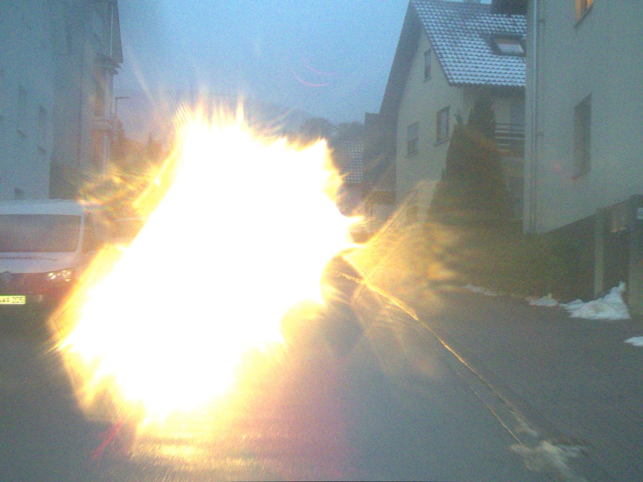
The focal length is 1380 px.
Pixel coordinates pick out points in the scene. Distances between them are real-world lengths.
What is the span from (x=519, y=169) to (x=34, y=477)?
44063mm

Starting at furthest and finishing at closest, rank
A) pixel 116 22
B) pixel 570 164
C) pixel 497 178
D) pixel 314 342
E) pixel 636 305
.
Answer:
pixel 116 22 > pixel 497 178 > pixel 570 164 > pixel 636 305 > pixel 314 342

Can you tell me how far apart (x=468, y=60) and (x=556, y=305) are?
29.8 metres

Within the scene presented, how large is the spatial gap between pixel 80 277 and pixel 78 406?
708 cm

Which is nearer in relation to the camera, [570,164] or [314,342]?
[314,342]

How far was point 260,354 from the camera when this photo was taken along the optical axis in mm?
15237

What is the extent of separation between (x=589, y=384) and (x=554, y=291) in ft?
35.6

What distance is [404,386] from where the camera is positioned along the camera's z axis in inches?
484

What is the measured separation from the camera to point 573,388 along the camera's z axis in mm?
11998

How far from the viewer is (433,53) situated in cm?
5706

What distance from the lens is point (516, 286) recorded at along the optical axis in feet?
86.6

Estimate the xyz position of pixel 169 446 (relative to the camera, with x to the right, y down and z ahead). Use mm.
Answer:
(-1020, 1367, 9244)

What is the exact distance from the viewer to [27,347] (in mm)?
17633

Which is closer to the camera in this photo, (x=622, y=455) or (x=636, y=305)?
(x=622, y=455)

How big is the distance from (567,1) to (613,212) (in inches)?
285

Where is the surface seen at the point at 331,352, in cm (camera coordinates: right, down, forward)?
(11, 126, 1571)

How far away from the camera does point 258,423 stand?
1032 centimetres

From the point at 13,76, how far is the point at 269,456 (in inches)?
1023

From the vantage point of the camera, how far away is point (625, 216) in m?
20.5

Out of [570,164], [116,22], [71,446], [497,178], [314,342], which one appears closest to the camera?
[71,446]

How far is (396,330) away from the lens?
1855 centimetres

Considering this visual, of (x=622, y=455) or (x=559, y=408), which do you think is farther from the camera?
(x=559, y=408)

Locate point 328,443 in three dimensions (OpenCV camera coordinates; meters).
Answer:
(0.05, 1.38, 9.48)
